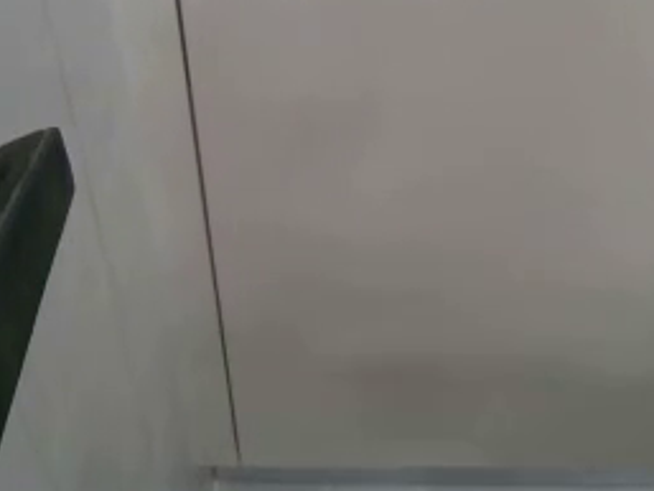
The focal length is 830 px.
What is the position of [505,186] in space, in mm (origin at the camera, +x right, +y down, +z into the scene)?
(107, -36, 497)

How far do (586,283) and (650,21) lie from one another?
192 mm

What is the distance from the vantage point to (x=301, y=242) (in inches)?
20.53

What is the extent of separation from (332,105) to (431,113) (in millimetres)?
56

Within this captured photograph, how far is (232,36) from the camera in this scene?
42.1 centimetres

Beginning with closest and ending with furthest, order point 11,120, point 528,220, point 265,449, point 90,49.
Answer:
point 11,120 < point 90,49 < point 528,220 < point 265,449

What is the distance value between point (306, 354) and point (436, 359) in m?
0.094

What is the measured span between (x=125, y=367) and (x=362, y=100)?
19.5 centimetres

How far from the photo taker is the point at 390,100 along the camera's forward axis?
0.452m

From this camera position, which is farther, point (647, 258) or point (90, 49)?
point (647, 258)

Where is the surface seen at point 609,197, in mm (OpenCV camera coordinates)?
(172, -30, 506)

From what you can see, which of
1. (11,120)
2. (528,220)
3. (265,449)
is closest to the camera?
(11,120)

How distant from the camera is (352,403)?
0.637 metres

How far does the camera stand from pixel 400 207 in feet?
1.655

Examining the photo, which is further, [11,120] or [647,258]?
[647,258]

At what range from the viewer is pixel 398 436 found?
2.193ft

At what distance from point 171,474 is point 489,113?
33.7cm

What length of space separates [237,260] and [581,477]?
1.432ft

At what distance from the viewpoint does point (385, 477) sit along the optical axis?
2.596 ft

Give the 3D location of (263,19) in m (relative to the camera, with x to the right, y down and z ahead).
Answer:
(-0.032, -0.115, 0.414)

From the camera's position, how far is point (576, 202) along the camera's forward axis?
50.7cm

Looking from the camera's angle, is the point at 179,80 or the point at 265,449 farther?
the point at 265,449

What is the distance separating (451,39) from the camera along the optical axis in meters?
0.427
